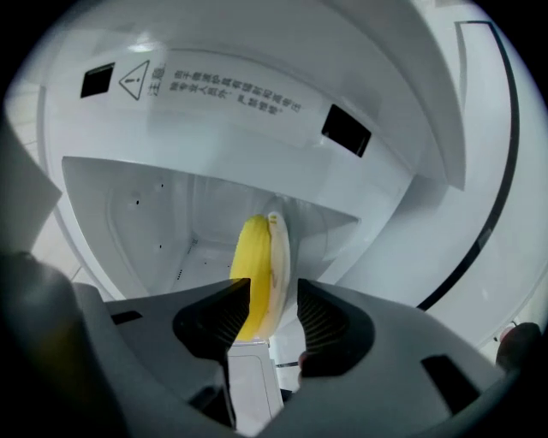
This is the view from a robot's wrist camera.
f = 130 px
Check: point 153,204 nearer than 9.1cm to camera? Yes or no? No.
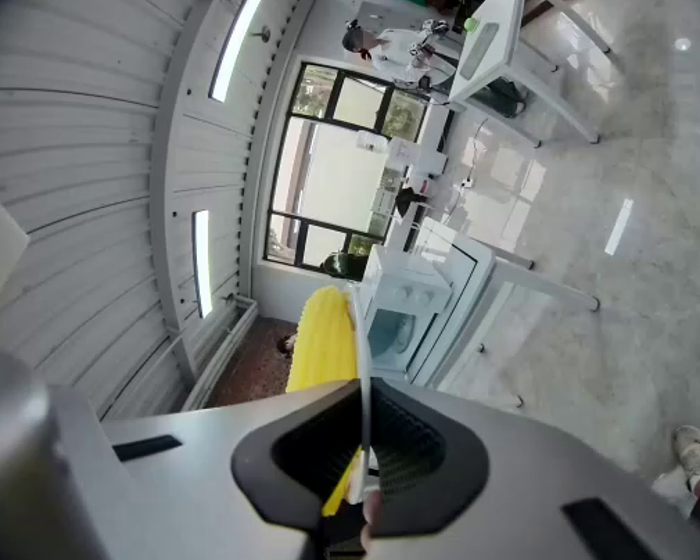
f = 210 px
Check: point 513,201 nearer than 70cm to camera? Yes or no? No.
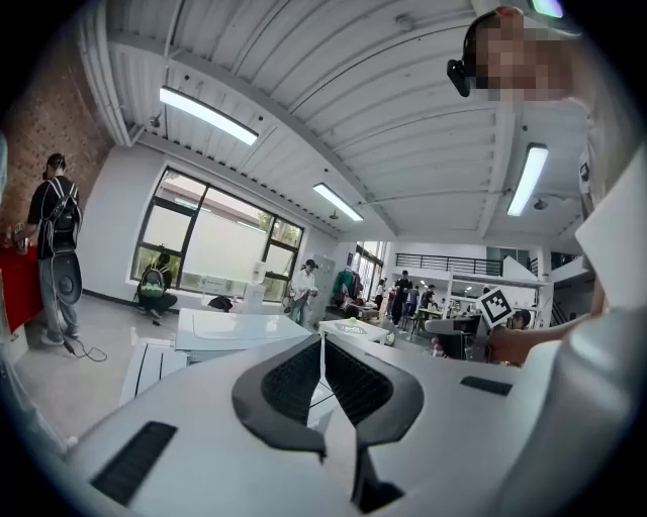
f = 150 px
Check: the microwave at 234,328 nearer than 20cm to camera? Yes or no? No.
